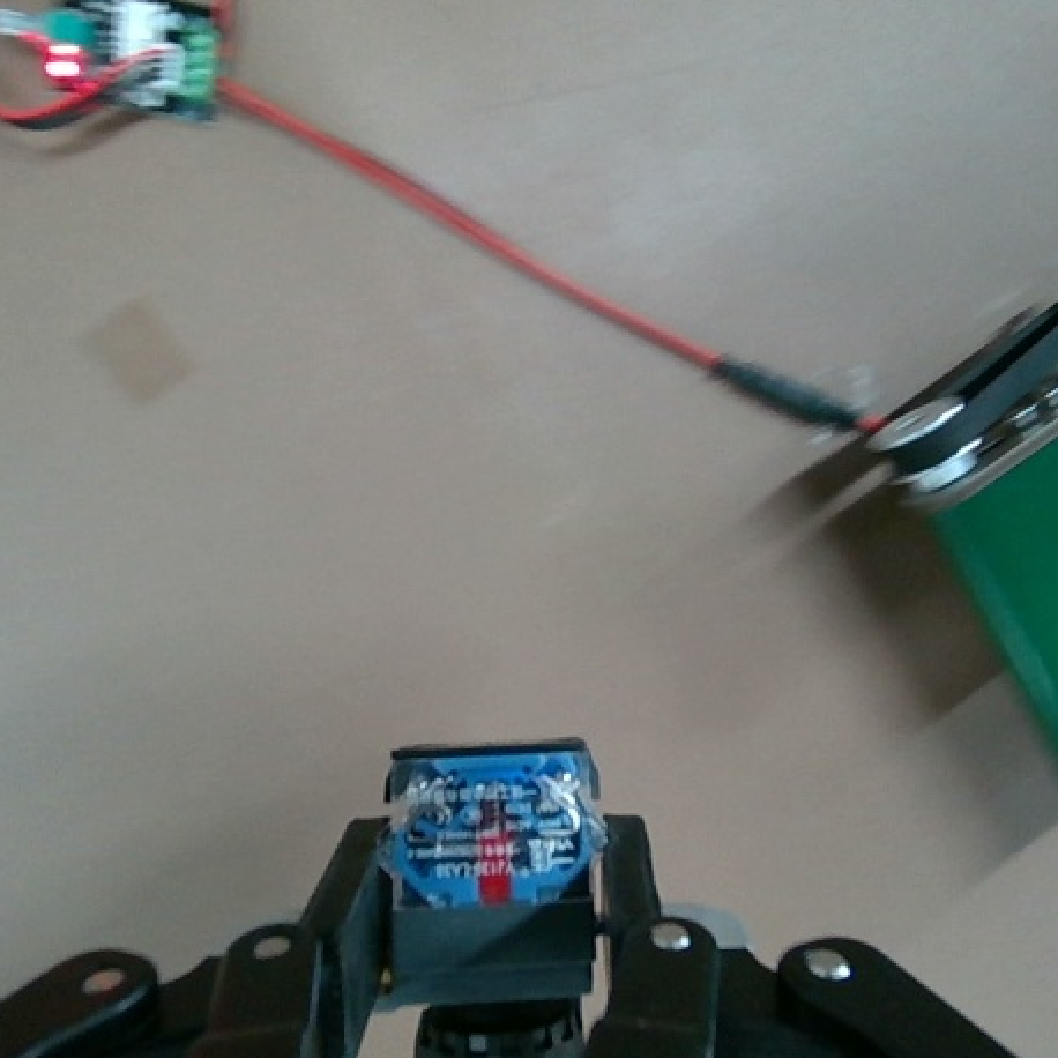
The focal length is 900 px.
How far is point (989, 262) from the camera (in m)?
0.350
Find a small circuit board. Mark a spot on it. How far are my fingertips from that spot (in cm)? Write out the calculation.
Where the fingertips would meet: at (496, 868), depth: about 16.4 cm
Small circuit board: at (112, 21), depth: about 27.8 cm
Ahead = object depth - fingertip depth = 27.8 - 16.4 = 11.4 cm
Right of the fingertips: about -12.8 cm
Down from the fingertips: about -22.2 cm
Total distance = sqrt(ahead^2 + right^2 + down^2) = sqrt(11.4^2 + (-12.8)^2 + (-22.2)^2) = 28.0 cm
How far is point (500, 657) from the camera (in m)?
0.326
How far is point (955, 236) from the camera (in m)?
0.347
